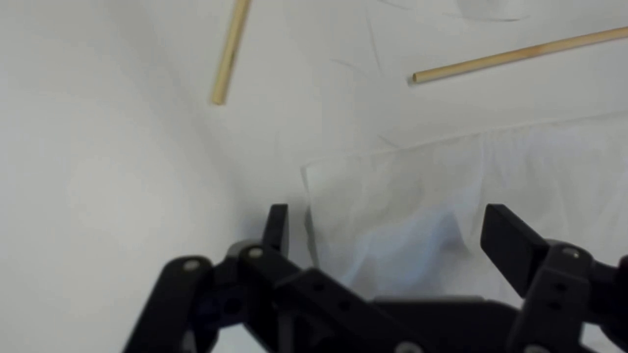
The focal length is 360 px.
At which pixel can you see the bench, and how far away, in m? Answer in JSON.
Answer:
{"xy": [108, 147], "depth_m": 0.170}

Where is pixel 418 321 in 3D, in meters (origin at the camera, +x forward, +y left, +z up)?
(0.088, -0.025, -0.035)

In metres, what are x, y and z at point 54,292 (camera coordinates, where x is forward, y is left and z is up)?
(0.162, 0.118, -0.052)

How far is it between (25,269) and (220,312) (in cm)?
11.2

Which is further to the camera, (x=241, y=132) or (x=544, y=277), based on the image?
(x=241, y=132)

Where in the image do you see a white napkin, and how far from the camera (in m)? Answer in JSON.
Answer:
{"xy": [402, 196], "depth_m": 0.180}

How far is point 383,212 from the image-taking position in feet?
0.586

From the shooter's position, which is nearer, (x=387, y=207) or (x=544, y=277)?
(x=544, y=277)

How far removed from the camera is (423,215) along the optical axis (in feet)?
0.591

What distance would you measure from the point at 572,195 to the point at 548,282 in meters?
0.121

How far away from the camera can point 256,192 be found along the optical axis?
0.174m

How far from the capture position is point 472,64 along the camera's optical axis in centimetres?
19.0

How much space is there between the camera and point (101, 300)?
0.535 feet

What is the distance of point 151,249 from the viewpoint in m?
0.167

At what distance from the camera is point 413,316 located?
8.9 cm

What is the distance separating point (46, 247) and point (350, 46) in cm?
17.3

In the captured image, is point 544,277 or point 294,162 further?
point 294,162

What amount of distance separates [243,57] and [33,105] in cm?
10.0

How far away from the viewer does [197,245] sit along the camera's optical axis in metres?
0.169
